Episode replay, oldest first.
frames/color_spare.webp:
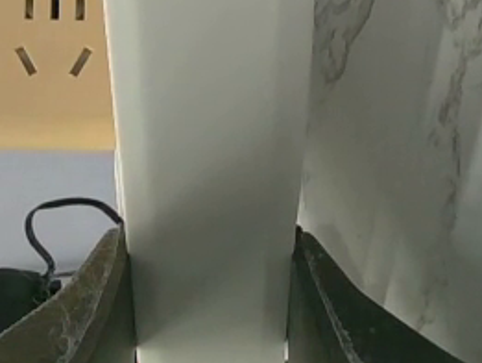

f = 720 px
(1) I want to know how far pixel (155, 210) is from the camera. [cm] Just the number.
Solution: 12.1
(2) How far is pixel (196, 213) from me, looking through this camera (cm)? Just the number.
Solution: 12.2
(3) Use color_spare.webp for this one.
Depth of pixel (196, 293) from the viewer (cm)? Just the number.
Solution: 13.3
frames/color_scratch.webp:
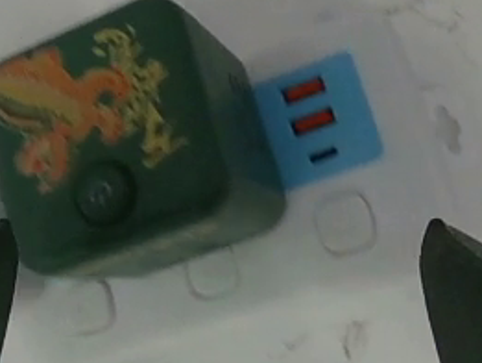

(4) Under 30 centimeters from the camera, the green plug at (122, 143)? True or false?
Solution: True.
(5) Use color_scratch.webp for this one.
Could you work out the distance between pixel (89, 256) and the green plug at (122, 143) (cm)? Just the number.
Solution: 2.7
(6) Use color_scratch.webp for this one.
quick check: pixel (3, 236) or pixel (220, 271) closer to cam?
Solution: pixel (3, 236)
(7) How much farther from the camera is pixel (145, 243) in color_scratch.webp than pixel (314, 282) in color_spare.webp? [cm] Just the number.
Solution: 5.2
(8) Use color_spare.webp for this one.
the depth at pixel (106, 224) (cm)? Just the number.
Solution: 84.1
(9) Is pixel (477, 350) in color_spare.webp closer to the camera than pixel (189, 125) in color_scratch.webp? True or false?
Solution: True.
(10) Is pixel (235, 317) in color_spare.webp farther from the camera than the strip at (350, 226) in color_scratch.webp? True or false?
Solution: False.
